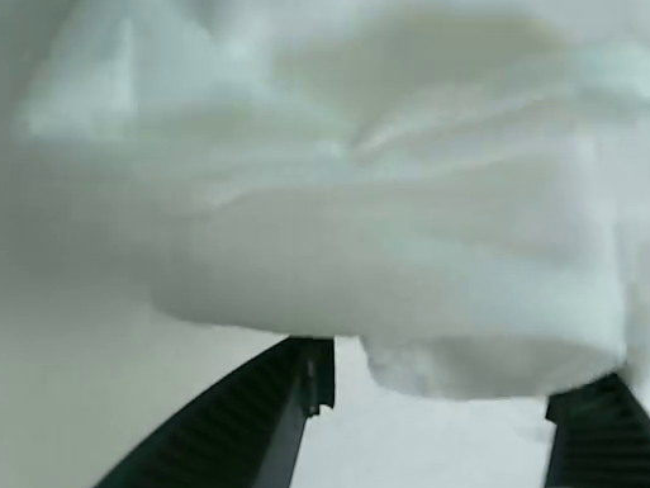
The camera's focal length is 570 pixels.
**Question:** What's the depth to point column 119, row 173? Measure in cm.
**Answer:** Around 14.6 cm.

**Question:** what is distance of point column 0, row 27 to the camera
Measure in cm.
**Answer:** Around 12.5 cm.

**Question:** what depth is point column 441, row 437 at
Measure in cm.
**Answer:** Around 15.6 cm.

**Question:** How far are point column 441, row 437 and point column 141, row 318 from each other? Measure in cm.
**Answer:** Around 8.7 cm.

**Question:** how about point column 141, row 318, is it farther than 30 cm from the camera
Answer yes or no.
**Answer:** No.

